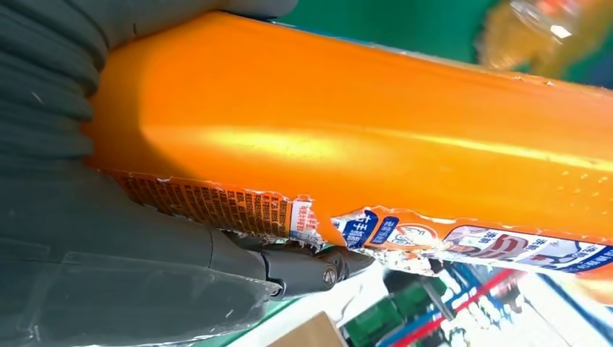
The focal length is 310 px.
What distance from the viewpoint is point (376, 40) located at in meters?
0.305

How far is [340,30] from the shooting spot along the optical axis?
0.917ft
